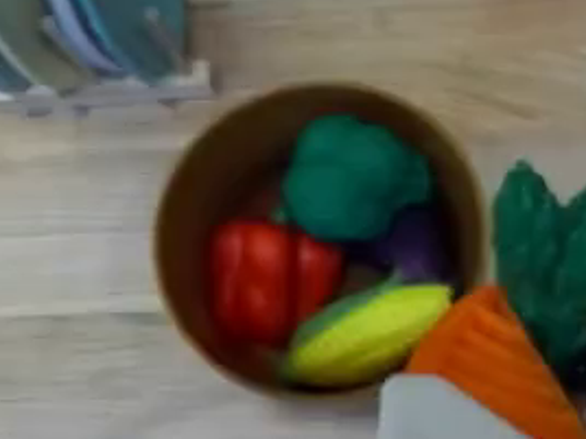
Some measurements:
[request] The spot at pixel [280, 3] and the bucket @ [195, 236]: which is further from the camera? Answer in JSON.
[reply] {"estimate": "spot at pixel [280, 3]"}
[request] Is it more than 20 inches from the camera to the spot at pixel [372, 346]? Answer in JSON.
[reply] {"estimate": false}
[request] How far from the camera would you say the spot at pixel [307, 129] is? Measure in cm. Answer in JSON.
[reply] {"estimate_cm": 34.9}
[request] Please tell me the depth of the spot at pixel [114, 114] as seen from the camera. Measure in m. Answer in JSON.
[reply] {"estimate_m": 0.472}
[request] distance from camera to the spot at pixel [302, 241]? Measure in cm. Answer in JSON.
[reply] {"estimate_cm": 37.0}
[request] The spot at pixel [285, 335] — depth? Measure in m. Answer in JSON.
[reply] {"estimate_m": 0.369}
